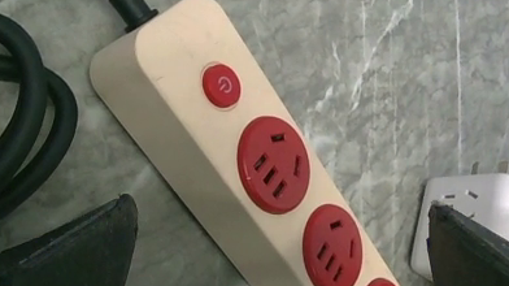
Q1. So is the power strip near (x=182, y=83) left of the fingers, or right of them?
A1. left

